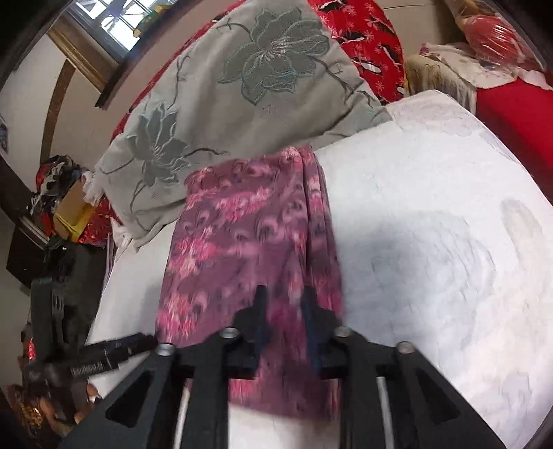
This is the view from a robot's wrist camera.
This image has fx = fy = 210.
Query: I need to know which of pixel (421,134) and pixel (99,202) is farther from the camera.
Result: pixel (99,202)
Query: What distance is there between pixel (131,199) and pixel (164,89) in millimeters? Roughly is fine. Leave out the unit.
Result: 258
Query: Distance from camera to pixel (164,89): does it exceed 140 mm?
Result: Yes.
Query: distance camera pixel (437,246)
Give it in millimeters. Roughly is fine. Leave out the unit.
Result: 139
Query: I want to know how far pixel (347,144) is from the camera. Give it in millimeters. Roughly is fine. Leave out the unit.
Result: 268
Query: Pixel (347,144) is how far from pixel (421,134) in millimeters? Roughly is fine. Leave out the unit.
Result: 107
